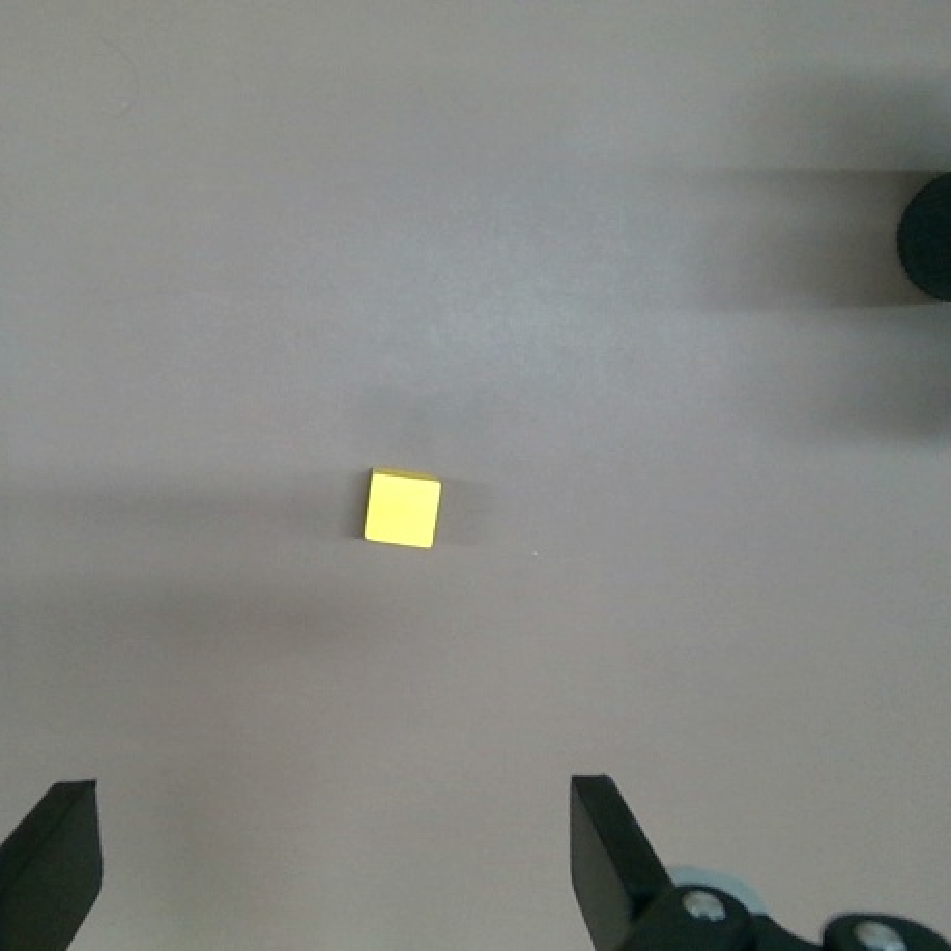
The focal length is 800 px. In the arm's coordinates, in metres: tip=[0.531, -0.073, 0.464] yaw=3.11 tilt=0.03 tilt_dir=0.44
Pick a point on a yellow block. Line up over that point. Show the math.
Yellow block: at (405, 498)
Going straight down, the gripper lands at: (381, 508)
Error right in the picture ≈ 0.017 m
Error up in the picture ≈ 0.007 m
Picture right, in the arm's axes = (cos(yaw), sin(yaw)) = (cos(3.11), sin(3.11)) = (-1.000, 0.032)
Picture up, in the arm's axes = (-sin(yaw), cos(yaw)) = (-0.032, -1.000)
Move = error right · picture right + error up · picture up = 0.017 · (-1.000, 0.032) + 0.007 · (-0.032, -1.000) = (-0.017, -0.006) m
New position = tip + move = (0.531, -0.073) + (-0.017, -0.006) = (0.514, -0.079) m
Length of the move = √((-0.017)² + (-0.006)²) = 0.018 m
Already lined up (within 0.02 m)? 0.018 < 0.02, so yes
